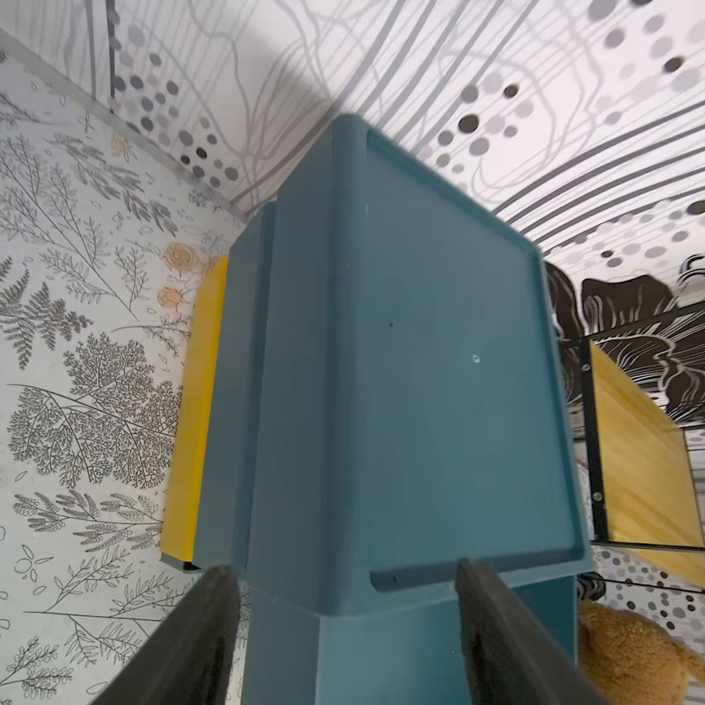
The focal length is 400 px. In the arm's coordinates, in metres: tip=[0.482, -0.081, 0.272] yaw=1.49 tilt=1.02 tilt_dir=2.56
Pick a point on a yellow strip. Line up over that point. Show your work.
Yellow strip: at (178, 530)
Where the gripper would land: (120, 539)
Offset right in the image ≈ 0.023 m
Offset up in the image ≈ 0.006 m
Image right, in the arm's axes = (cos(yaw), sin(yaw)) = (cos(1.49), sin(1.49)) = (0.081, 0.997)
Image up, in the arm's axes = (-sin(yaw), cos(yaw)) = (-0.997, 0.081)
Move = offset right × image right + offset up × image up = 0.023 × (0.081, 0.997) + 0.006 × (-0.997, 0.081) = (-0.004, 0.023) m
Goal = tip + move = (0.482, -0.081) + (-0.004, 0.023) = (0.478, -0.058) m
Distance to move = √((-0.004)² + 0.023²) = 0.023 m
Lined up before moving (within 0.02 m)? 0.023 ≥ 0.02, so no
